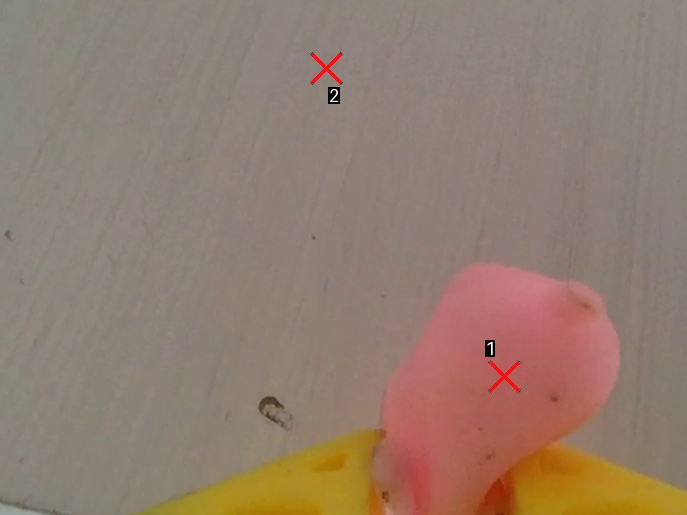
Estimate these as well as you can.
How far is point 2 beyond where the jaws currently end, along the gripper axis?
0.068 metres
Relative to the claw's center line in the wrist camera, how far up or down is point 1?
up by 0.018 metres
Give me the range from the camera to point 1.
0.083 metres
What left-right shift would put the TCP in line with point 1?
right by 0.008 metres
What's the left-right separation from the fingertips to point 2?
left by 0.025 metres
